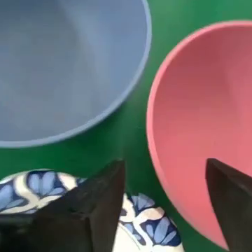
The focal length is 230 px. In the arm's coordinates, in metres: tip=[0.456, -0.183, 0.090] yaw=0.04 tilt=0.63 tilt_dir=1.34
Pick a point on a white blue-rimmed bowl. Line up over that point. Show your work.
White blue-rimmed bowl: at (39, 185)
Going straight down, the gripper lands at: (139, 176)
Offset right in the picture ≈ -0.066 m
Offset up in the picture ≈ -0.008 m
Picture right, in the arm's axes = (cos(yaw), sin(yaw)) = (cos(0.04), sin(0.04)) = (0.999, 0.040)
Picture up, in the arm's axes = (-sin(yaw), cos(yaw)) = (-0.040, 0.999)
Move = offset right × picture right + offset up × picture up = -0.066 × (0.999, 0.040) + (-0.008) × (-0.040, 0.999) = (-0.066, -0.011) m
New position = tip + move = (0.456, -0.183) + (-0.066, -0.011) = (0.390, -0.194) m
Length of the move = √((-0.066)² + (-0.011)²) = 0.067 m
Already lined up (within 0.02 m)? 0.067 ≥ 0.02, so no
